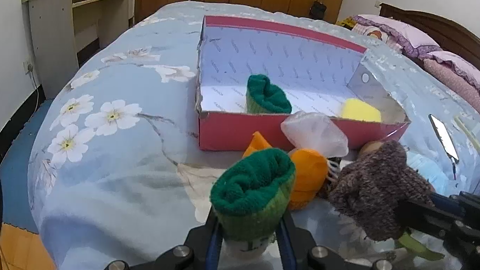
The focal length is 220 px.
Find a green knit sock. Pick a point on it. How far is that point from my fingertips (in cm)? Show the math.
Where the fingertips would meet: at (247, 211), depth ≈ 13.1 cm
Green knit sock: at (265, 97), depth ≈ 19.7 cm
Forward = object depth - fingertip depth = 19.7 - 13.1 = 6.6 cm
Right of the fingertips ≈ 1.7 cm
Down from the fingertips ≈ -8.8 cm
Total distance = √(forward² + right² + down²) = √(6.6² + 1.7² + (-8.8)²) = 11.1 cm
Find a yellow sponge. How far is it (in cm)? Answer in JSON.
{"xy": [357, 110], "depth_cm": 27.5}
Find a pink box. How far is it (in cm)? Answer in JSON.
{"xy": [318, 69], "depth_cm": 33.9}
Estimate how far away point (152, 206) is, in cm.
16.0
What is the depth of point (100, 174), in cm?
16.8
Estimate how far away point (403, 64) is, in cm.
90.6
